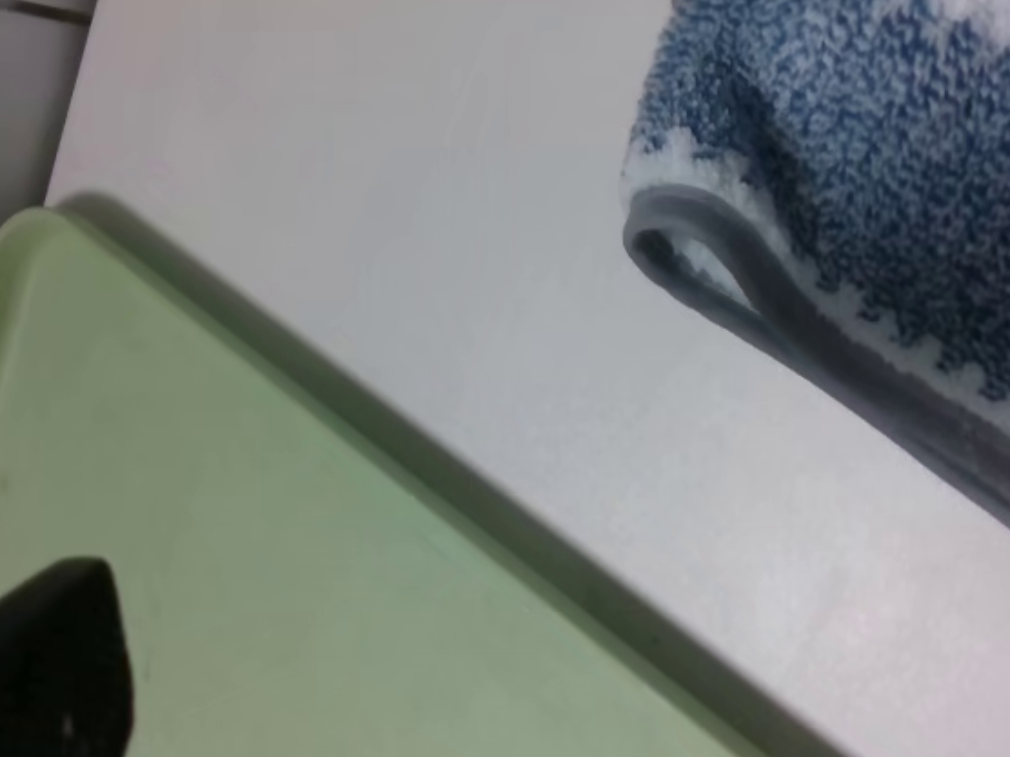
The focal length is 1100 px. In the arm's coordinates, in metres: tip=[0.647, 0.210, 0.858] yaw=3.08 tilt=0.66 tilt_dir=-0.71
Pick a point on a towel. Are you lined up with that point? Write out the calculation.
Towel: at (894, 414)
Where the gripper would land if lowered straight down: (839, 503)
Gap right in the picture ~ 0.019 m
Gap up in the picture ~ 0.019 m
Picture right, in the arm's axes = (cos(yaw), sin(yaw)) = (cos(3.08), sin(3.08)) = (-0.998, 0.062)
Picture up, in the arm's axes = (-sin(yaw), cos(yaw)) = (-0.062, -0.998)
Move = gap right * picture right + gap up * picture up = 0.019 * (-0.998, 0.062) + 0.019 * (-0.062, -0.998) = (-0.020, -0.018) m
Target = tip + move = (0.647, 0.210) + (-0.020, -0.018) = (0.627, 0.192) m
Length of the move = sqrt((-0.020)**2 + (-0.018)**2) = 0.027 m
Lined up (within 0.02 m)? 0.027 >= 0.02, so no
